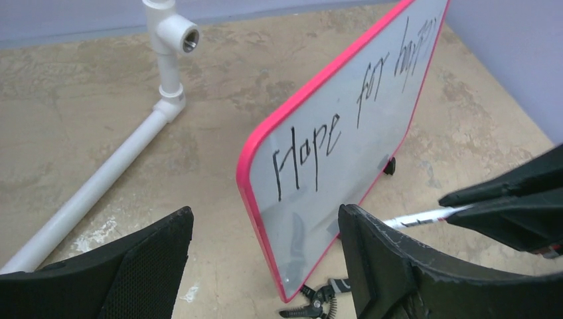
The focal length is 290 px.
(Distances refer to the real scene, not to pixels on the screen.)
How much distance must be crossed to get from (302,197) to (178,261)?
129 millimetres

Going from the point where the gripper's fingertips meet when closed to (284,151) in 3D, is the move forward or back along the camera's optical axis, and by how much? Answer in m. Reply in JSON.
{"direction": "forward", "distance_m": 0.026}

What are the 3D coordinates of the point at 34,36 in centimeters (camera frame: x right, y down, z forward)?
(-42.4, -21.2, 47.6)

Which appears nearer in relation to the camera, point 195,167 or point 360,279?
point 360,279

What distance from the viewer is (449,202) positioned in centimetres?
23.5

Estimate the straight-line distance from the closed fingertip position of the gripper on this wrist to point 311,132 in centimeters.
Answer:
6.7

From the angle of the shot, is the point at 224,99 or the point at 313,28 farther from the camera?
the point at 313,28

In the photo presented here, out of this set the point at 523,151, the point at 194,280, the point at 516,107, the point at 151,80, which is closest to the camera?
the point at 194,280

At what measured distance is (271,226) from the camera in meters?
0.206

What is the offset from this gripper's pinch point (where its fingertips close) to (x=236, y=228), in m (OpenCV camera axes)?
(-0.060, 0.067, 0.246)

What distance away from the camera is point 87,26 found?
0.502m

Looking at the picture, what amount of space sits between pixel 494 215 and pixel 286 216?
0.161 m

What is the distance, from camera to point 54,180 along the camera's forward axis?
0.371m

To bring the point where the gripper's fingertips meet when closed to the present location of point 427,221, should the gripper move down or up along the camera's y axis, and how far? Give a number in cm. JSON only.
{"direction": "down", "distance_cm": 2.5}

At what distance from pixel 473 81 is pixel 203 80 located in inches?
23.85

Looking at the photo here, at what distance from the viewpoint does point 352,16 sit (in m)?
0.675

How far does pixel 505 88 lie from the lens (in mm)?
718

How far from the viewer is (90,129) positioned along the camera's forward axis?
413 millimetres

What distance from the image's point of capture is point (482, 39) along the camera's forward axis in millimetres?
732

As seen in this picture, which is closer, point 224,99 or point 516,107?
point 224,99

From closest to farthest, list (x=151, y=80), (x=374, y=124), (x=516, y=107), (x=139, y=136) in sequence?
(x=374, y=124), (x=139, y=136), (x=151, y=80), (x=516, y=107)

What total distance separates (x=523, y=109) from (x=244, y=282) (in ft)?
2.539

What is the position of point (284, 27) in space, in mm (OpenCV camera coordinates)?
(-3, -286, 604)

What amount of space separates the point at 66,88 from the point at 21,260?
260 mm

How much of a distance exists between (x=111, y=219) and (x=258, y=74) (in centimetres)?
33.6

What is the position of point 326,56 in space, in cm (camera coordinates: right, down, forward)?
(8.5, -21.8, 59.1)

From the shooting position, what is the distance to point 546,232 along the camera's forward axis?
0.728ft
